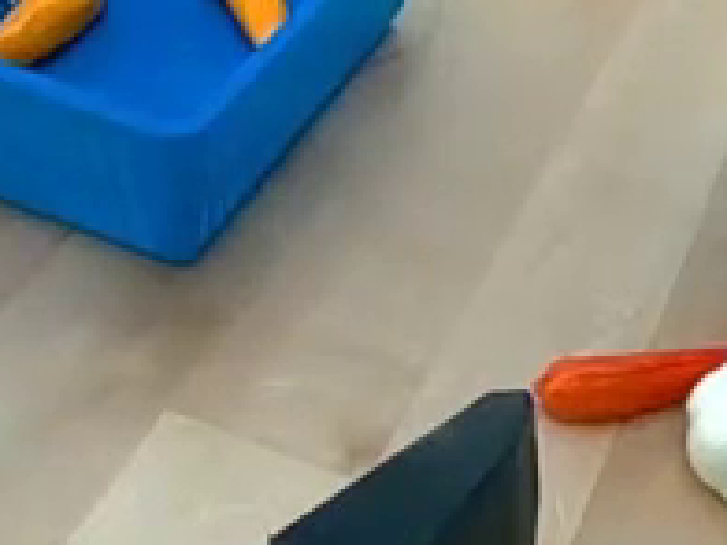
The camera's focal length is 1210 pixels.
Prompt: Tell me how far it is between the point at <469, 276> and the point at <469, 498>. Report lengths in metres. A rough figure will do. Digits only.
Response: 0.23

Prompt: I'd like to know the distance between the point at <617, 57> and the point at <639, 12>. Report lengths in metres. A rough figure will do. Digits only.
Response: 0.03

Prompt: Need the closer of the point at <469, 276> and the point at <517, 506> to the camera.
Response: point at <517, 506>

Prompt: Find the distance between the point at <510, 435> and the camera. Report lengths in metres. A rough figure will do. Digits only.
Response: 0.09

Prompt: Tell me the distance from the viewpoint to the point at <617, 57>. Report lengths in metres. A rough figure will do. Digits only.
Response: 0.38

